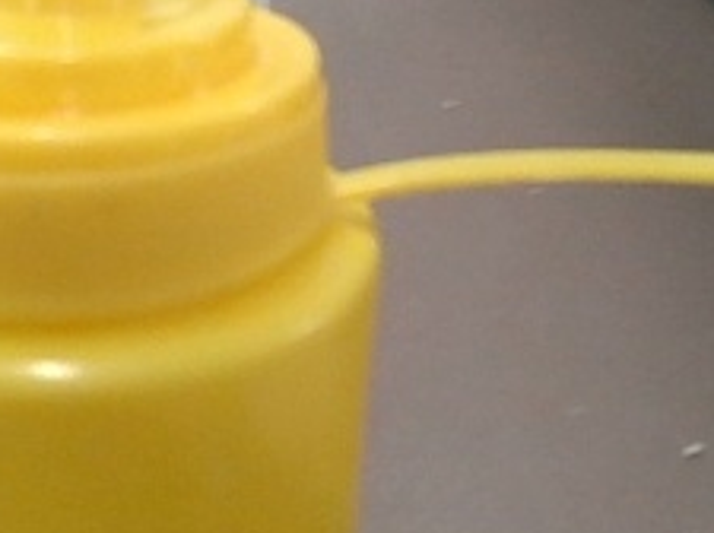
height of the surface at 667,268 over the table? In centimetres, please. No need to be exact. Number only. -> 0
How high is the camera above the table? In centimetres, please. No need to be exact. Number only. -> 34
